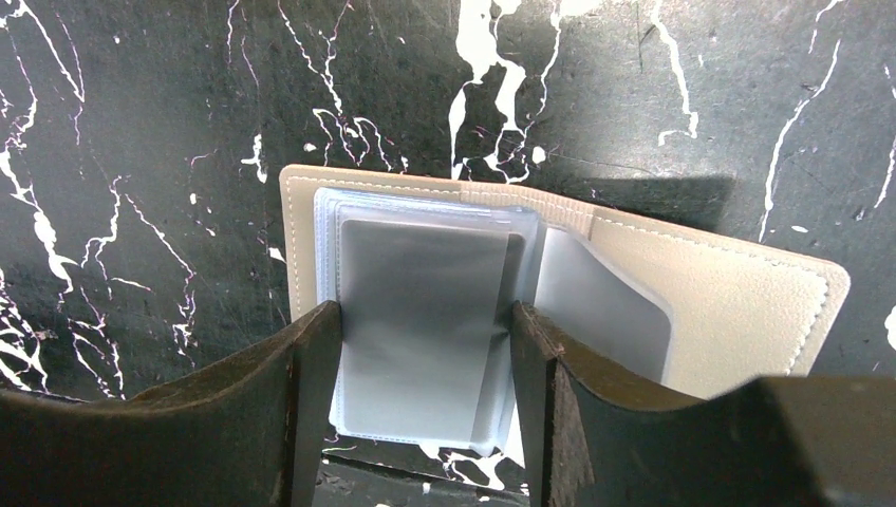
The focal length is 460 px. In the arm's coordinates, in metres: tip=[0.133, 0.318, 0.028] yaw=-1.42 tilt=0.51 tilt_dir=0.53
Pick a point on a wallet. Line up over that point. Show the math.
Wallet: at (704, 306)
Going straight down, the gripper lands at: (424, 312)
Offset right in the image ≈ 0.084 m
Offset up in the image ≈ 0.008 m
Image right, in the arm's axes = (cos(yaw), sin(yaw)) = (cos(-1.42), sin(-1.42)) = (0.150, -0.989)
Image up, in the arm's axes = (-sin(yaw), cos(yaw)) = (0.989, 0.150)
Move = offset right * image right + offset up * image up = 0.084 * (0.150, -0.989) + 0.008 * (0.989, 0.150) = (0.021, -0.082) m
Goal = tip + move = (0.133, 0.318) + (0.021, -0.082) = (0.154, 0.236) m
Length of the move = sqrt(0.021^2 + (-0.082)^2) = 0.085 m
Lined up before moving (within 0.02 m)? 0.085 >= 0.02, so no
